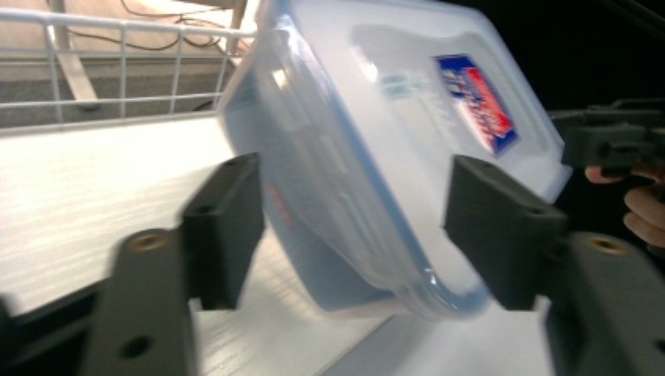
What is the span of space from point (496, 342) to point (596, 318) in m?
0.459

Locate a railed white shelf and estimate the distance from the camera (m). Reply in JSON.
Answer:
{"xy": [94, 188], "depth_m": 0.350}

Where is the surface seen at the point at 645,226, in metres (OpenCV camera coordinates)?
(0.222, 0.027, 0.240)

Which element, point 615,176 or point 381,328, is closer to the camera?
point 615,176

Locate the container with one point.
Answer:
(377, 155)

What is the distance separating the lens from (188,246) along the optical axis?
2.99 inches

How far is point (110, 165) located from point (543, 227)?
16.59 inches

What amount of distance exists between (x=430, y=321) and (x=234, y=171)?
398 mm

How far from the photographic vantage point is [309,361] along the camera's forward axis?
31.8cm

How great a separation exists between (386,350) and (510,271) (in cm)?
33.0

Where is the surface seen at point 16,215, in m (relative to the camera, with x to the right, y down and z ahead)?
(-0.284, 0.024, 0.303)

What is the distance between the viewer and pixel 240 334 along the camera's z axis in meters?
0.308

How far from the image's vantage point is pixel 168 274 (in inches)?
2.46

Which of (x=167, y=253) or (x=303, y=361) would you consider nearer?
(x=167, y=253)

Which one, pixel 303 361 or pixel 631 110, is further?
pixel 303 361

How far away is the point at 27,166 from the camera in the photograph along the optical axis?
13.20 inches

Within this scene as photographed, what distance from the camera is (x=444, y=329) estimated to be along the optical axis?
425 millimetres

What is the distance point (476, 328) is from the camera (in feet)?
1.463

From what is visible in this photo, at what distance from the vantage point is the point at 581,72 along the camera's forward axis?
92.7 centimetres
